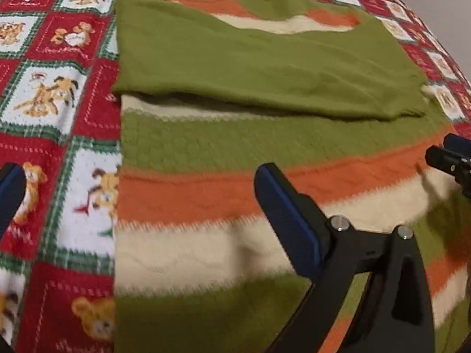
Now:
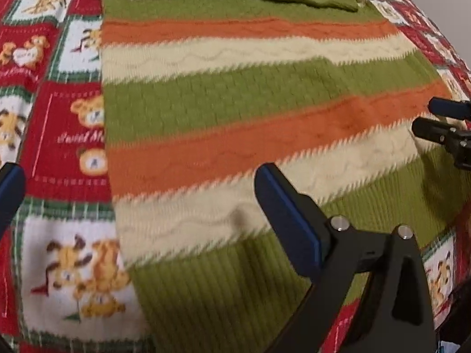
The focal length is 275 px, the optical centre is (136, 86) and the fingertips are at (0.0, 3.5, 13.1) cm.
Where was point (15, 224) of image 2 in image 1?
out of view
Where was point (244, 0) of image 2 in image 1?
[312, 121]
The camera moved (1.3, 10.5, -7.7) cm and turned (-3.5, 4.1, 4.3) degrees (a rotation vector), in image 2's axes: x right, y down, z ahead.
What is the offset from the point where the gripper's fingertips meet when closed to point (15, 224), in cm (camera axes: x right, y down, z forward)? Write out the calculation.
In image 1: out of view, so can't triangulate
Depth: about 13.8 cm
Right of the camera: about -7.3 cm
Down from the camera: about 8.3 cm
Offset = (right, down, depth) - fingertips = (-7.3, 8.3, 13.8) - (0.0, 3.5, 13.1) = (-7.3, 4.8, 0.7) cm
Would the fingertips close on that exact spot? no
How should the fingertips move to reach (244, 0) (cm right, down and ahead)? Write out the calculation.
In image 1: (312, 121)
Lens distortion: too large to triangulate
Depth: about 27.9 cm
Right of the camera: about 12.0 cm
Down from the camera: about -9.6 cm
Offset = (right, down, depth) - fingertips = (12.0, -9.6, 27.9) - (0.0, 3.5, 13.1) = (12.0, -13.1, 14.8) cm
Would the fingertips close on that exact spot? no
